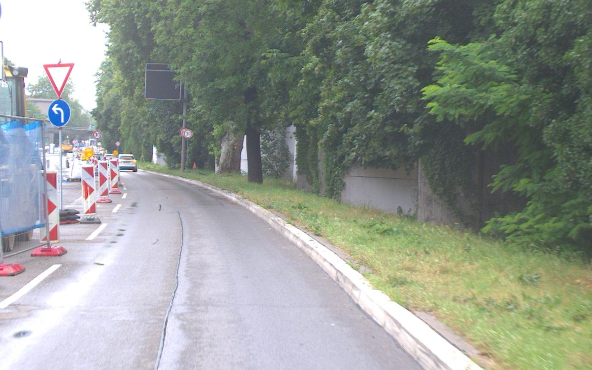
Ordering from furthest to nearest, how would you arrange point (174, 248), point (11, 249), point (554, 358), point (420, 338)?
1. point (174, 248)
2. point (11, 249)
3. point (420, 338)
4. point (554, 358)

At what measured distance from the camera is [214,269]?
19.7 meters

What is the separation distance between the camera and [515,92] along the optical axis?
2389cm

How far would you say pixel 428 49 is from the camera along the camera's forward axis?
26891mm

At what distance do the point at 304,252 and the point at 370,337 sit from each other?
10054mm

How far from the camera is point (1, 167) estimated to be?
63.4ft

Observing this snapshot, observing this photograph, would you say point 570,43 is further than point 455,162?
No

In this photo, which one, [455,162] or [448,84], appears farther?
[455,162]

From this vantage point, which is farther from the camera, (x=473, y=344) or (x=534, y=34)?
(x=534, y=34)

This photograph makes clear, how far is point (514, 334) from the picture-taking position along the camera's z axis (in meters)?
11.0

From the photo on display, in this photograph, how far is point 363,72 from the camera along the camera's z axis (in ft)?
113

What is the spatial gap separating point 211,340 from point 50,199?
34.6ft

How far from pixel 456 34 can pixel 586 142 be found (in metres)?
6.57

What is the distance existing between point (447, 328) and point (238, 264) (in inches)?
331

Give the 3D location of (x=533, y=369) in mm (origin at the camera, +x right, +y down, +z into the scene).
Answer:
(1491, 1152, 9661)

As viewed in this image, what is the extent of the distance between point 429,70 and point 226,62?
1613 inches

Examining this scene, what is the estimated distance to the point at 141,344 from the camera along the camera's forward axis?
39.2 feet

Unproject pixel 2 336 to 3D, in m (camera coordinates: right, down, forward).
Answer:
(-2.39, 1.23, 12.39)

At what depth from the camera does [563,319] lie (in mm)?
12712

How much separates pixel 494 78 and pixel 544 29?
11.5 ft

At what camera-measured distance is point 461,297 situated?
14.3m

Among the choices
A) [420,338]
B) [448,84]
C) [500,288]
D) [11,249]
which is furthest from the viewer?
[448,84]

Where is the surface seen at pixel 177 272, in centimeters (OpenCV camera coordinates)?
(-147, 109, 1898)
